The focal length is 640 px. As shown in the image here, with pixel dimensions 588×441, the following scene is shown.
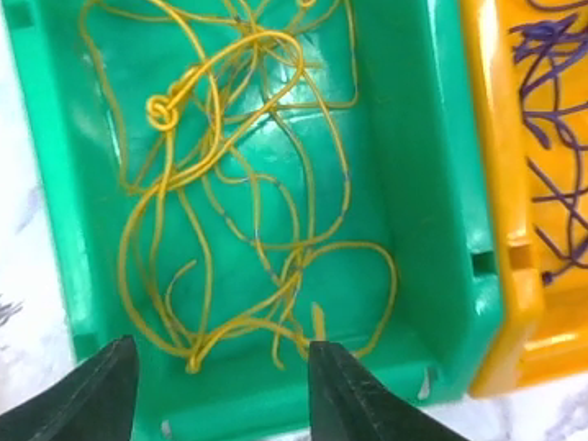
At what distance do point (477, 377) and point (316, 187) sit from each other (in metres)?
0.092

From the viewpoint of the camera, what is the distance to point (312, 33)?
0.249 meters

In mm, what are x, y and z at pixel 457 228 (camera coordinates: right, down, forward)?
(46, 3, 183)

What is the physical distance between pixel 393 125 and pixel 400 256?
0.050 meters

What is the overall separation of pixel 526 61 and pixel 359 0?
0.223 ft

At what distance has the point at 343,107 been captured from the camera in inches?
9.86

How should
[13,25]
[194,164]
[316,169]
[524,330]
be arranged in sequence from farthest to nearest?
[316,169], [194,164], [524,330], [13,25]

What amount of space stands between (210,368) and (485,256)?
113mm

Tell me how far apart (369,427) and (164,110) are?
0.136 m

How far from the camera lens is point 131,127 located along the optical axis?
24.4 cm

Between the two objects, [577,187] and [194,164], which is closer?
[194,164]

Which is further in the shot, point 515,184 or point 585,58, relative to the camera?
point 585,58

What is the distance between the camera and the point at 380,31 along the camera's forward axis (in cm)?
21.8

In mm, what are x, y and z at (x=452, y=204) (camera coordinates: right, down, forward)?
(44, -4, 184)

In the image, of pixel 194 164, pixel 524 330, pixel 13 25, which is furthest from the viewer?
pixel 194 164

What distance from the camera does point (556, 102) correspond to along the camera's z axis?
258 millimetres

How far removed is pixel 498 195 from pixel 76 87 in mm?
126

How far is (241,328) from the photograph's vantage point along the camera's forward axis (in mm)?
249

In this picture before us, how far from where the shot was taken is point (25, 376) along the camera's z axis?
24.7cm

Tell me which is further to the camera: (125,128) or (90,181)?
(125,128)

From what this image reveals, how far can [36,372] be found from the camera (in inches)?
9.72

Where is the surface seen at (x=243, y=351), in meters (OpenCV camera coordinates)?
(-0.020, 0.051, 0.247)

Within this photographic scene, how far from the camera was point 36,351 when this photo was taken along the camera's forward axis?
0.247 m
